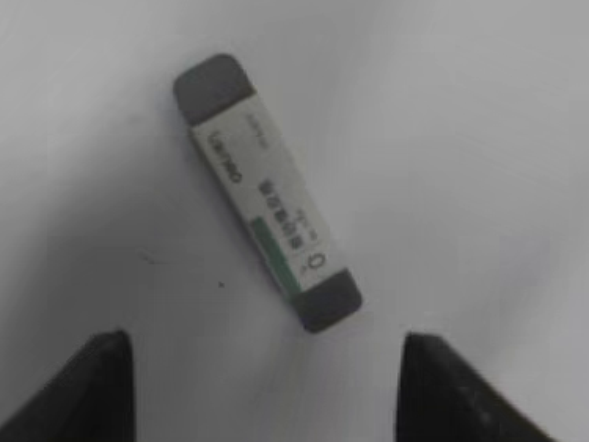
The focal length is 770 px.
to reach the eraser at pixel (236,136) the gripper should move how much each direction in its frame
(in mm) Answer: left: 6 millimetres, up: 27 millimetres and forward: 57 millimetres
